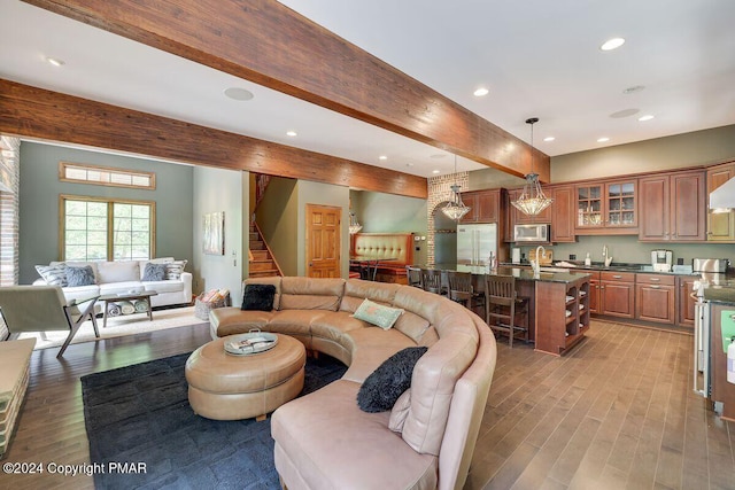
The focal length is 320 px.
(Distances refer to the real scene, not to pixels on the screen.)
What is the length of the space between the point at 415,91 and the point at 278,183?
442 centimetres

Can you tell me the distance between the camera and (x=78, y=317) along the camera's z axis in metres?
4.58

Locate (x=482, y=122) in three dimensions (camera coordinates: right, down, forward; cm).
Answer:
(160, -170, 444)

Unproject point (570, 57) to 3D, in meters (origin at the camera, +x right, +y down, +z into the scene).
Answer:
(1.90, -1.75, 2.99)

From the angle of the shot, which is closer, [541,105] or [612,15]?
[612,15]

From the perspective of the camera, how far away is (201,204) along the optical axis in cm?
750

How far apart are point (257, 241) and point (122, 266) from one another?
2778 mm

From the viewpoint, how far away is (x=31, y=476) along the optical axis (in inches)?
77.2

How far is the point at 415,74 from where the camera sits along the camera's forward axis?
3275 millimetres

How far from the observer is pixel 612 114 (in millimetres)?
4328

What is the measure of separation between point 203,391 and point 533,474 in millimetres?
2363

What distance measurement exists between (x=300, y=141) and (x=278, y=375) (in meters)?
4.13

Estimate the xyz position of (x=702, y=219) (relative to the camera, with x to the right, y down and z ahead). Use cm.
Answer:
(510, -39, 488)

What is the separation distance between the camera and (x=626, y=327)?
5.24 metres

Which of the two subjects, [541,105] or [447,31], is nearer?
[447,31]

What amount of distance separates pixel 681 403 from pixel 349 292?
345 centimetres

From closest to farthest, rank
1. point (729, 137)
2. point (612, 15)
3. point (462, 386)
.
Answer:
1. point (462, 386)
2. point (612, 15)
3. point (729, 137)

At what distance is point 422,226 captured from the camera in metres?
9.00

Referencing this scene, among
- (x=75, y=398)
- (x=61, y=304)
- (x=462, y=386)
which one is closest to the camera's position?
(x=462, y=386)

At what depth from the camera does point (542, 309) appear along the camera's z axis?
4.14 m

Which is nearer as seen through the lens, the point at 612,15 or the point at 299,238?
the point at 612,15

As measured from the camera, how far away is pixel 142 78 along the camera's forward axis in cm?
336

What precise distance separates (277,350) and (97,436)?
4.49 feet
